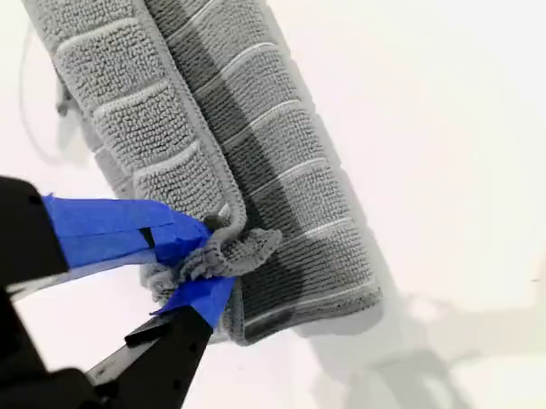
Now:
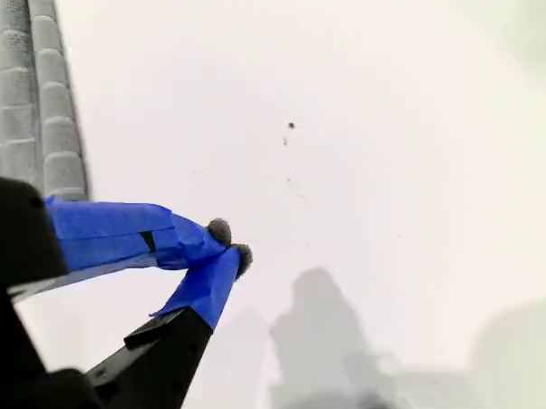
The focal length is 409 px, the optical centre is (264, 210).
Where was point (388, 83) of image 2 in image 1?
out of view
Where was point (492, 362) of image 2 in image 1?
out of view
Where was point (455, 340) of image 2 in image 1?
out of view
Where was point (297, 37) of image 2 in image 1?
out of view
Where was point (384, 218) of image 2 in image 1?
out of view
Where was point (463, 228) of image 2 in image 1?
out of view
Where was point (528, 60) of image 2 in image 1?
out of view
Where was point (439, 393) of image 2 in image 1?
out of view
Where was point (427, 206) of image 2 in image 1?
out of view
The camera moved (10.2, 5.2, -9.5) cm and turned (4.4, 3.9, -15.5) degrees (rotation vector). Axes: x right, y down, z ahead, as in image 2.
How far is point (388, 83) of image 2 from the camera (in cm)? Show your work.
In image 1: out of view, so can't triangulate
Estimated depth ≈ 19.1 cm
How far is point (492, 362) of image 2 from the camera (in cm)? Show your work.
In image 1: out of view, so can't triangulate
Estimated depth ≈ 17.2 cm
